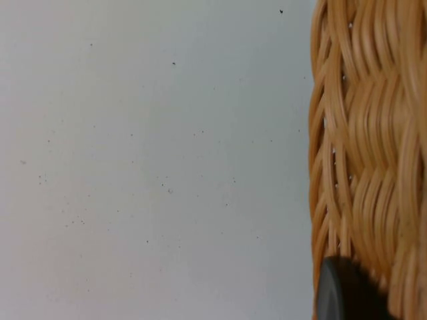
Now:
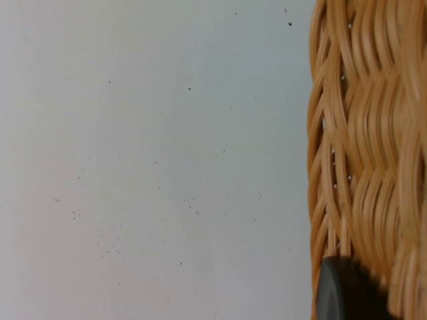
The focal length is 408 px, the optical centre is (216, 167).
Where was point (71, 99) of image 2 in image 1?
[48, 58]
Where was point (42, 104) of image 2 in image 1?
[16, 59]
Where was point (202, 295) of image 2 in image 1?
[165, 275]
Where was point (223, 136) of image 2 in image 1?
[203, 117]
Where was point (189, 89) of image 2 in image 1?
[174, 64]
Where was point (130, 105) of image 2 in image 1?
[111, 73]
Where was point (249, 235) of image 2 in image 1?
[220, 220]
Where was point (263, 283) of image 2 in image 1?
[228, 269]
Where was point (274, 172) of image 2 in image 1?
[251, 159]
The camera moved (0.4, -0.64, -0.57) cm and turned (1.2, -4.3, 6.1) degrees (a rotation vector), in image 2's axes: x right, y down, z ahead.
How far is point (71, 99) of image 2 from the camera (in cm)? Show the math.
Same point in image 1: (48, 58)
Lens distortion: small
With the camera's turn undone = (48, 58) rotated by (-1.2, 4.3, -6.1) degrees = (74, 86)
Disparity in y = 86 - 99 = -13 px
Pixels from centre = 86 - 167 = -81 px
Depth = (focal length · move down - pixels from centre · move ahead) / disparity = (408 · (-0.64) - (-81) · (-0.57)) / (-13) = (-261.12 - 46.17) / (-13) = -307.29 / (-13) = 23.6 cm
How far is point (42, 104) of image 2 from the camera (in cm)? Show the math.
Same point in image 1: (16, 59)
Lens distortion: small
With the camera's turn undone = (16, 59) rotated by (-1.2, 4.3, -6.1) degrees = (44, 91)
Disparity in y = 91 - 104 = -13 px
Pixels from centre = 91 - 167 = -76 px
Depth = (focal length · move down - pixels from centre · move ahead) / disparity = (408 · (-0.64) - (-76) · (-0.57)) / (-13) = (-261.12 - 43.32) / (-13) = -304.44 / (-13) = 23.4 cm
